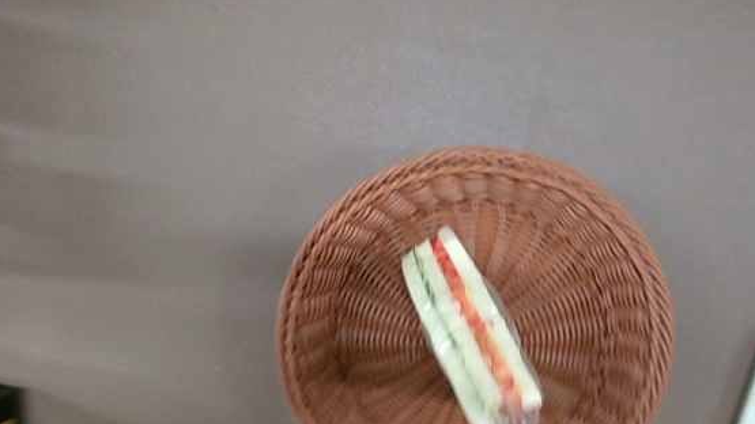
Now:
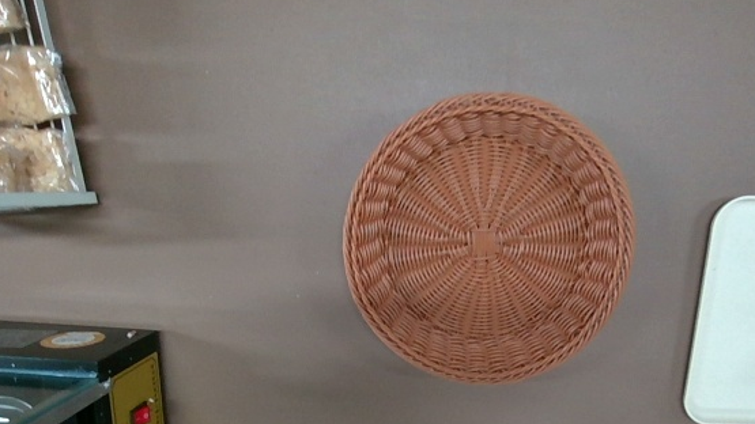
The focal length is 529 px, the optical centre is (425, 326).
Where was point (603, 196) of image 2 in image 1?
[636, 305]
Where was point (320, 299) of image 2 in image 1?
[244, 377]
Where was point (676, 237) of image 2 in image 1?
[715, 361]
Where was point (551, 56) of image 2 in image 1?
[592, 107]
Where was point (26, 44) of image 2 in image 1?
out of view
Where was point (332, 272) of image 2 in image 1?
[264, 345]
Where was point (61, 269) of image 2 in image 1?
out of view
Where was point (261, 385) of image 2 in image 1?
out of view
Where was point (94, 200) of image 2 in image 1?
out of view
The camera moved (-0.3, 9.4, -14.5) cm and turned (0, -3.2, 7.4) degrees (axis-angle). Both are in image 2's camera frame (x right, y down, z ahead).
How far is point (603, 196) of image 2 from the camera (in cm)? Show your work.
Same point in image 1: (636, 305)
Lens distortion: small
Without the rotation = (636, 305) rotated by (0, 3.2, -7.4) degrees = (666, 275)
Parallax in y = 275 − 196 = 79 px
Pixels from centre = 275 − 326 = -51 px
Depth = (focal length × move down − pixels from centre × move ahead) / parallax = (529 × 9.4 − (-51) × (-14.5)) / 79 = (4972.6 − 739.5) / 79 = 4233.1 / 79 = 53.6 cm
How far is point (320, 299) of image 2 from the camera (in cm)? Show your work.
Same point in image 1: (244, 377)
Lens distortion: small
Without the rotation = (244, 377) rotated by (0, 3.2, -7.4) degrees = (284, 397)
Parallax in y = 397 − 299 = 98 px
Pixels from centre = 397 − 326 = 71 px
Depth = (focal length × move down − pixels from centre × move ahead) / parallax = (529 × 9.4 − 71 × (-14.5)) / 98 = (4972.6 − (-1029.5)) / 98 = 6002.1 / 98 = 61.2 cm
